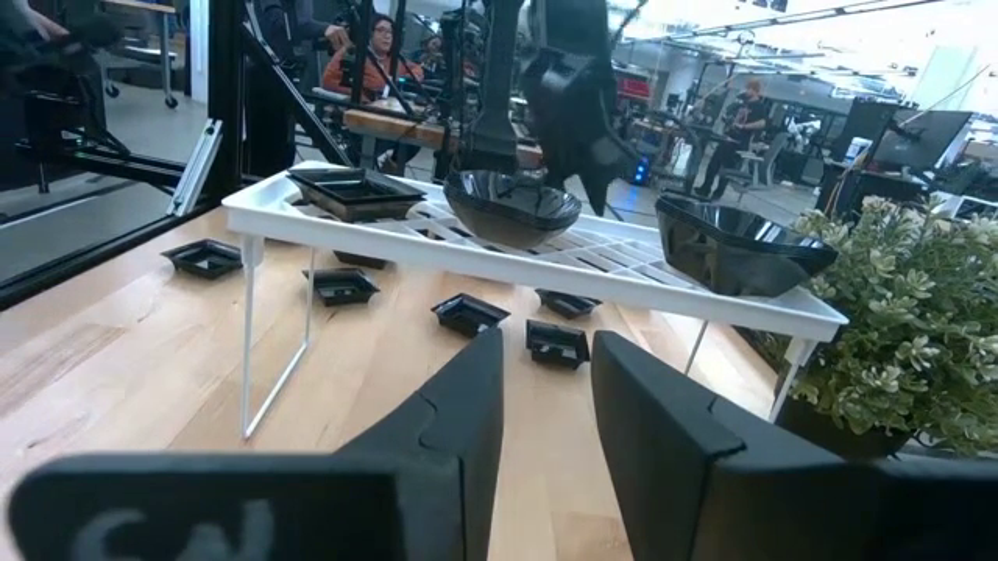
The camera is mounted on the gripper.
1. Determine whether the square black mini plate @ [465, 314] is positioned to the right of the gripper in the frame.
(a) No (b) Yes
a
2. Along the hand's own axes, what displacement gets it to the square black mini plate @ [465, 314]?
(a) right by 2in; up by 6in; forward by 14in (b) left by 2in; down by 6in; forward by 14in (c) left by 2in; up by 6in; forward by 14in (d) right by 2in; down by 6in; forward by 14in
b
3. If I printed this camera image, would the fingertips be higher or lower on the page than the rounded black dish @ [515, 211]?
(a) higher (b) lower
b
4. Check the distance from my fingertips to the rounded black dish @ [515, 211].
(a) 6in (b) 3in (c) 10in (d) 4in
a
